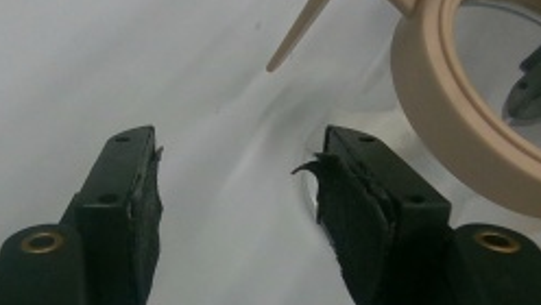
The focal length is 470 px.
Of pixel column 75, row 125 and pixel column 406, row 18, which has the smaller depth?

pixel column 406, row 18

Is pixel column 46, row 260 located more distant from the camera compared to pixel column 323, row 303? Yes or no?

no

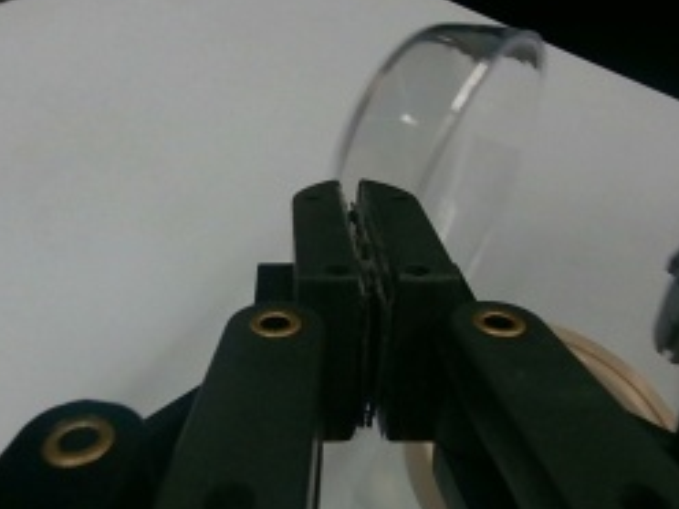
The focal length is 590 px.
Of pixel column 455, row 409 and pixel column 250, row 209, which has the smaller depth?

pixel column 455, row 409

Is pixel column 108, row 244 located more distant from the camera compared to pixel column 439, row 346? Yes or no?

yes

